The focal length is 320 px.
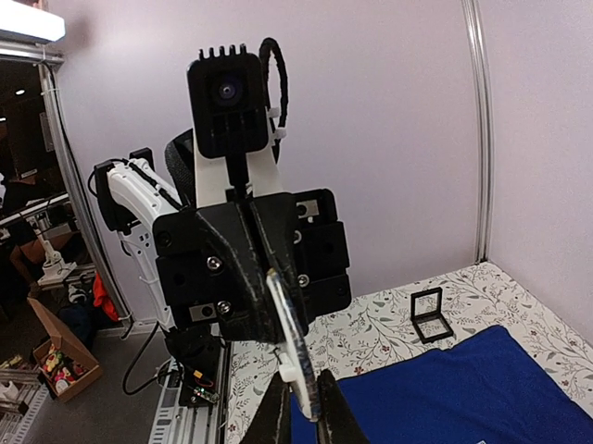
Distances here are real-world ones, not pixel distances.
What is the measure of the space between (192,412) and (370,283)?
1.780 ft

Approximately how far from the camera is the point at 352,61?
621 millimetres

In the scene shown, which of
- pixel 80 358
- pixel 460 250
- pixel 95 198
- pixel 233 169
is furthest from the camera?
pixel 460 250

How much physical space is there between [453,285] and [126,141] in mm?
848

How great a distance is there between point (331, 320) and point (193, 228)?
0.60 metres

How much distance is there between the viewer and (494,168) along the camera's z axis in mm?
708

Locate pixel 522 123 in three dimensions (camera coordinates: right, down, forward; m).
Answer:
(0.504, -0.218, 0.565)

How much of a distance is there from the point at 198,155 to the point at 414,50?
2.178ft

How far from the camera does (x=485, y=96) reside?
0.65 metres

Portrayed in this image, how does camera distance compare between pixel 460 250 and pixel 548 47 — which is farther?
pixel 460 250

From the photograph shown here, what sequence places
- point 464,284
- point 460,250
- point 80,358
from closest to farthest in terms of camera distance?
point 80,358, point 464,284, point 460,250

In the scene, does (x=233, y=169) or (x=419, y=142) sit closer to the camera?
(x=233, y=169)

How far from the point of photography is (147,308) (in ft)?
2.53

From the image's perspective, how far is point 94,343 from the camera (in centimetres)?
70.1

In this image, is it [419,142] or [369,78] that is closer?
[369,78]

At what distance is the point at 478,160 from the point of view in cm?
73.2

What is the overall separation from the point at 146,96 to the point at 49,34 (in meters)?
0.27

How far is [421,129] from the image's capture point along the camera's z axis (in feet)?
2.26

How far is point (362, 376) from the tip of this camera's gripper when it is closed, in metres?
0.49

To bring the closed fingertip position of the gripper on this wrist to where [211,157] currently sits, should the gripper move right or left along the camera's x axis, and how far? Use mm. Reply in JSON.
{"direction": "left", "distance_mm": 43}

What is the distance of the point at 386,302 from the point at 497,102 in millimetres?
562

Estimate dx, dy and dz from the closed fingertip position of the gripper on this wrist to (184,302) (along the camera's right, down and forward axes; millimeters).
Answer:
(-61, -9, 62)

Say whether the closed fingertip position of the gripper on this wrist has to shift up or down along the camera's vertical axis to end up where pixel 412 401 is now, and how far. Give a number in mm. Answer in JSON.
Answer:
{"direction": "down", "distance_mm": 248}

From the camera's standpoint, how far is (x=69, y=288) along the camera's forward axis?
734 mm

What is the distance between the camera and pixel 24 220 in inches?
26.53

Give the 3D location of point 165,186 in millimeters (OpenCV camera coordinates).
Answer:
(-159, -41, 357)

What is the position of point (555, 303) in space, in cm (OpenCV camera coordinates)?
(57.8, 18.8, 52.8)
